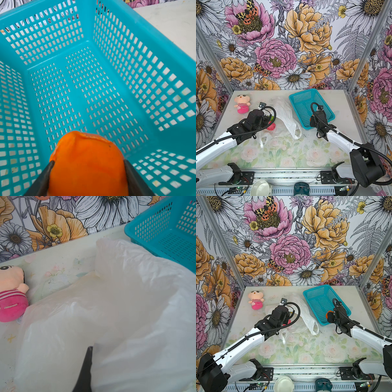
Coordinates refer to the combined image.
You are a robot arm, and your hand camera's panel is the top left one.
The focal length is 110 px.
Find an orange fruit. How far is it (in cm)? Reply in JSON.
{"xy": [88, 162], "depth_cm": 7.5}
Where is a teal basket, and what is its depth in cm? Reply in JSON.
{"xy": [105, 42], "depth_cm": 24.5}
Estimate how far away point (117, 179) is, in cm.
7.4
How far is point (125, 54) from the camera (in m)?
0.201
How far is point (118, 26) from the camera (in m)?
0.191
